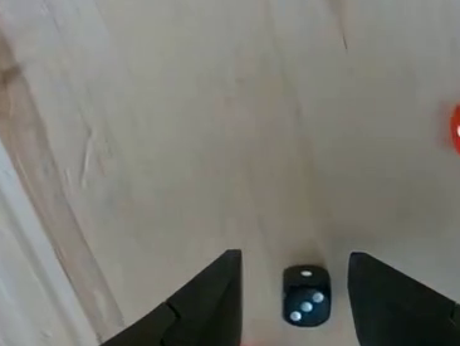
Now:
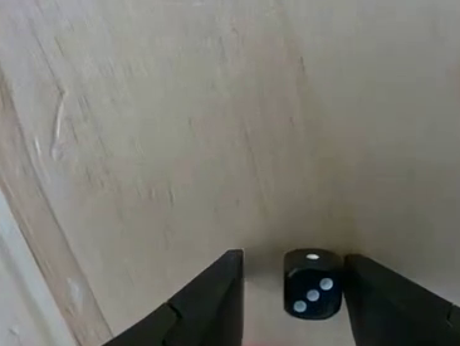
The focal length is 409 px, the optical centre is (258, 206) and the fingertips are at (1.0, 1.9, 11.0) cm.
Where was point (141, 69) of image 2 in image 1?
[159, 112]
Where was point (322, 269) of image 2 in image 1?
[314, 285]
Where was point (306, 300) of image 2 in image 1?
[300, 310]
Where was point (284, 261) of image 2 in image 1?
[283, 277]
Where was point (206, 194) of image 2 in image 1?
[213, 217]
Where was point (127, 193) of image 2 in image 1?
[146, 217]
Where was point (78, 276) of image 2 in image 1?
[103, 288]
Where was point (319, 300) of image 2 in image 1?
[312, 311]
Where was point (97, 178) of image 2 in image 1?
[120, 204]
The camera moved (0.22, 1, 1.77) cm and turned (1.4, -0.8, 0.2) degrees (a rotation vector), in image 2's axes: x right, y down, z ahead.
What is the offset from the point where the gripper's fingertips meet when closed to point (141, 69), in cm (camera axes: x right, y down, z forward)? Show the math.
Same point in image 1: (159, 112)
Lens distortion: small
Corrected for the turn = (159, 112) rotated by (-1.4, 0.8, -0.2) degrees = (165, 123)
Parallax in y = 123 − 69 = 54 px
Pixels from centre = 123 − 206 = -83 px
Depth = (focal length × move down − pixels from centre × move ahead) ÷ parallax = (409 × 1 − (-83) × 1.77) ÷ 54 = (409 − (-146.91)) ÷ 54 = 555.91 ÷ 54 = 10.3 cm
Right of the camera = (x − centre x) × depth ÷ focal length = (141 − 258) × 10.3 ÷ 409 = -2.9 cm
Down from the camera = (y − centre y) × depth ÷ focal length = (69 − 206) × 10.3 ÷ 409 = -3.5 cm
Offset = (right, down, depth) − fingertips = (-2.9, -3.5, 10.3) − (1.0, 1.9, 11.0) = (-3.9, -5.4, -0.7) cm
Between the fingers? no
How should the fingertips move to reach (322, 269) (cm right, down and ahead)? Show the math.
Same point in image 1: (314, 285)
Lens distortion: small
Corrected for the turn = (314, 285) rotated by (-1.4, 0.8, -0.2) degrees = (320, 295)
Parallax in y = 295 − 269 = 26 px
Pixels from centre = 295 − 206 = 89 px
Depth = (focal length × move down − pixels from centre × move ahead) ÷ parallax = (409 × 1 − 89 × 1.77) ÷ 26 = (409 − 157.53) ÷ 26 = 251.47 ÷ 26 = 9.7 cm
Right of the camera = (x − centre x) × depth ÷ focal length = (322 − 258) × 9.7 ÷ 409 = 1.5 cm
Down from the camera = (y − centre y) × depth ÷ focal length = (269 − 206) × 9.7 ÷ 409 = 1.5 cm
Offset = (right, down, depth) − fingertips = (1.5, 1.5, 9.7) − (1.0, 1.9, 11.0) = (0.5, -0.4, -1.3) cm
Between the fingers? yes
